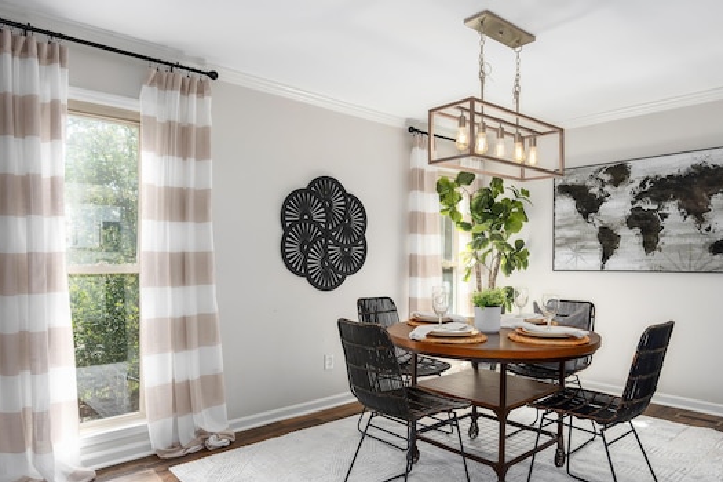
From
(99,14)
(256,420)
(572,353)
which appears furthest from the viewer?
(256,420)

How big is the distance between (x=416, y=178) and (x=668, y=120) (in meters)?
2.17

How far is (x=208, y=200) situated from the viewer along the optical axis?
340 cm

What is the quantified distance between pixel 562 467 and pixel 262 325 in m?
2.22

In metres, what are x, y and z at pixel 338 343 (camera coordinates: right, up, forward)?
(-0.19, -0.86, 4.30)

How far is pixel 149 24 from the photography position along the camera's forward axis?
9.84 ft

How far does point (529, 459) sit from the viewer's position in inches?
120

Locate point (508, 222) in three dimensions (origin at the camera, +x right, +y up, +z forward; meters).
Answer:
(1.38, 0.17, 4.76)

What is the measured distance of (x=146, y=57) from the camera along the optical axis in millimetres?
3260

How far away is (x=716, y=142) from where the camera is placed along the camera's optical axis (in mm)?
3963

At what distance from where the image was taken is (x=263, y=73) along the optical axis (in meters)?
3.73

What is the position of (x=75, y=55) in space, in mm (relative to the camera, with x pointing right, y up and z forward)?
(-1665, 1077, 3054)

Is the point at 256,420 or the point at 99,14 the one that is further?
the point at 256,420

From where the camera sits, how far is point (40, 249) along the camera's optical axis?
2775 millimetres

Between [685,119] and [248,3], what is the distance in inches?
140

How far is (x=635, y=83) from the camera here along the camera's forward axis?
12.5 ft

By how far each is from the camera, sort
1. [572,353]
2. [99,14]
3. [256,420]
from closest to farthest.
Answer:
[572,353]
[99,14]
[256,420]

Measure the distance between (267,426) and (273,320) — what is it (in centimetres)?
76

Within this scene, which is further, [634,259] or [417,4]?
[634,259]

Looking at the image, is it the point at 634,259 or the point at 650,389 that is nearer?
the point at 650,389

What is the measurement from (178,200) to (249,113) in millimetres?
902

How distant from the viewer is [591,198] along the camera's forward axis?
4646 millimetres

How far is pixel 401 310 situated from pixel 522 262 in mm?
1286
